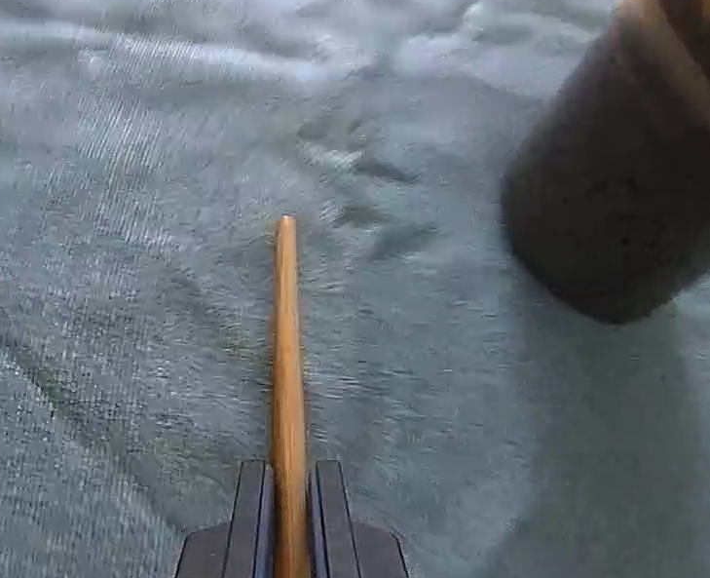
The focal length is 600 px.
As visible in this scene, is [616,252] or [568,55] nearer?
[616,252]

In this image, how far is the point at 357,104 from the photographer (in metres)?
0.197

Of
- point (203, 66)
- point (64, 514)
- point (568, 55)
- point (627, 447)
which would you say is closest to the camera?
point (64, 514)

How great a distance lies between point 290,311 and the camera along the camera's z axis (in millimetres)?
147

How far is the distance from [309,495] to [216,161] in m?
0.102

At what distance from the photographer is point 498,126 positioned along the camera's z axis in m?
0.215

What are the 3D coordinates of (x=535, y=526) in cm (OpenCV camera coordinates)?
(4.9, 6.1, 14.4)

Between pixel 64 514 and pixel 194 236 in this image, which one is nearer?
pixel 64 514

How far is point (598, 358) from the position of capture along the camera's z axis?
17.8 cm

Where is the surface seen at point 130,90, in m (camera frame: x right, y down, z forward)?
(-0.070, -0.064, 0.173)

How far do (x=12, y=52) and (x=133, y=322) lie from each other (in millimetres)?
113

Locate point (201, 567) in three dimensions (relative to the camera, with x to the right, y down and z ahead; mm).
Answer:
(-24, 44, 85)

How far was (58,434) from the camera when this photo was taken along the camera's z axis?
0.394 feet

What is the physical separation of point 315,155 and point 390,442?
8.9 cm

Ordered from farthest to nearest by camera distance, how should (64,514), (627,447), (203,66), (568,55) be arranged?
(568,55) > (203,66) > (627,447) > (64,514)

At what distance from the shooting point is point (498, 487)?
146 millimetres

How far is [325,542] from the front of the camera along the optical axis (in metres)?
0.090

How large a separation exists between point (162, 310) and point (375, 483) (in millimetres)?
67

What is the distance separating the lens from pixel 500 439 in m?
0.154

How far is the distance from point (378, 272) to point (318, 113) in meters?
0.060

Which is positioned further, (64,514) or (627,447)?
(627,447)

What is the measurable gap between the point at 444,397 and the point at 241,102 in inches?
4.31

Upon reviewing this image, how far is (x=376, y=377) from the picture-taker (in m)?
0.151
